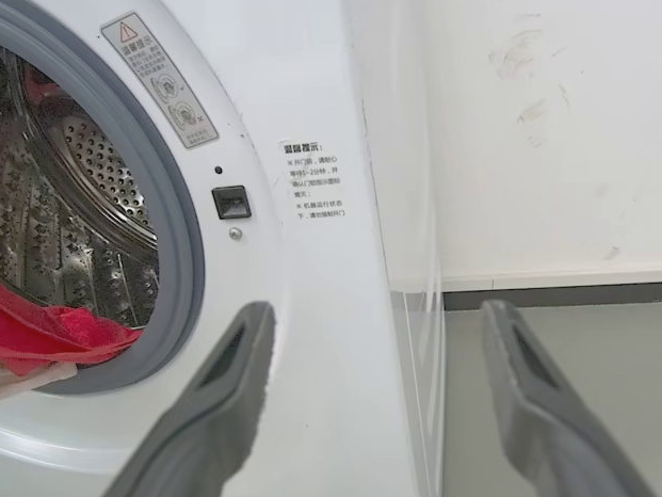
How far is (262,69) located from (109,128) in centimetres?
11.8

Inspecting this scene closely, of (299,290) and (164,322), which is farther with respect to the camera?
(164,322)

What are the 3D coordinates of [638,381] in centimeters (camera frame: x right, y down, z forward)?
(47.6, 20.5, 76.7)

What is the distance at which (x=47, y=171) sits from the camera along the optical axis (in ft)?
2.65

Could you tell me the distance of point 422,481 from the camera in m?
0.45

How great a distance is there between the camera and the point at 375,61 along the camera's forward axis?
34.1 centimetres

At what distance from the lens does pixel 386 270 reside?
0.34m

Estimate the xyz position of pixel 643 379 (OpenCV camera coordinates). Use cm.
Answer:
(48.6, 20.2, 76.9)

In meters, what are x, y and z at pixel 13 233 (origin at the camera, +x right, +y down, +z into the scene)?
(-0.426, -0.020, 0.730)

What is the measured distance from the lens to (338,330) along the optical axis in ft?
1.19

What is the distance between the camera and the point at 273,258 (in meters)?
0.36

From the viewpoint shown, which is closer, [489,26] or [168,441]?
[168,441]

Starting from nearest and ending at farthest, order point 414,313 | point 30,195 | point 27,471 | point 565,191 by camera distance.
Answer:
point 414,313, point 27,471, point 30,195, point 565,191

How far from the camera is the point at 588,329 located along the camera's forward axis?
904mm

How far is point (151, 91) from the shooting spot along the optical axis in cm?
33.0

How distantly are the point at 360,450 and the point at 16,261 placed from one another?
550mm

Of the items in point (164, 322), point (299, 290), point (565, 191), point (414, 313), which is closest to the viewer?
point (299, 290)

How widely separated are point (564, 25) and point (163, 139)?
68.1cm

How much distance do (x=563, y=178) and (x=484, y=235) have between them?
0.542 ft

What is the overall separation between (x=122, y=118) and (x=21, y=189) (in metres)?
0.52

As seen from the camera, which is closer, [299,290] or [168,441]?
[168,441]

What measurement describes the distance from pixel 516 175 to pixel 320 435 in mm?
638

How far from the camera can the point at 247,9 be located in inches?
10.94
